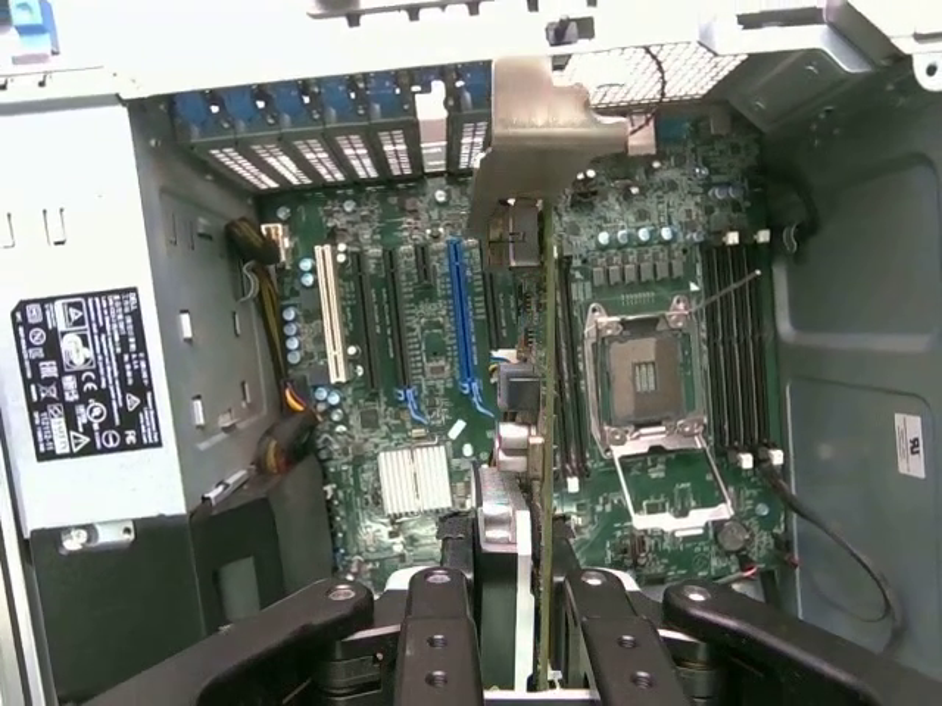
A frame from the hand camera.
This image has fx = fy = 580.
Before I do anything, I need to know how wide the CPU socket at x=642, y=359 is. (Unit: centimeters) 7.7cm wide.
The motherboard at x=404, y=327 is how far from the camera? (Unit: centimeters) Roughly 37.2cm.
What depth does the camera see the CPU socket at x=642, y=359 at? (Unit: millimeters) It's roughly 379mm from the lens.
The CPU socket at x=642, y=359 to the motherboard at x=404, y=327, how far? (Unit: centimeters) It's about 15.7cm.
